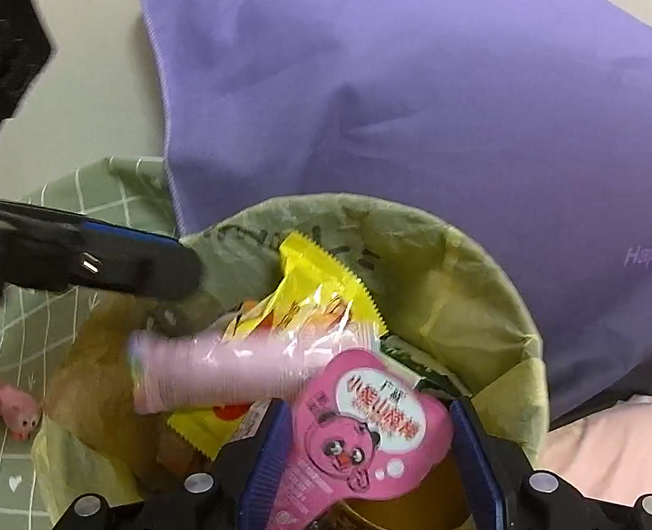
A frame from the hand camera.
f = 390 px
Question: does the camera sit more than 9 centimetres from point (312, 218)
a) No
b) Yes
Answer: b

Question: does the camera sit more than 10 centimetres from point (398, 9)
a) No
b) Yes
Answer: b

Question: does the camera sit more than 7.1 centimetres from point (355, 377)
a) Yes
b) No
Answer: a

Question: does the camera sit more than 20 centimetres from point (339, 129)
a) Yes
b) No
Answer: a

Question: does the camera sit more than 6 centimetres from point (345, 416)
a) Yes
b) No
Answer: a

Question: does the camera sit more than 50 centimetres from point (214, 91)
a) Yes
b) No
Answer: b

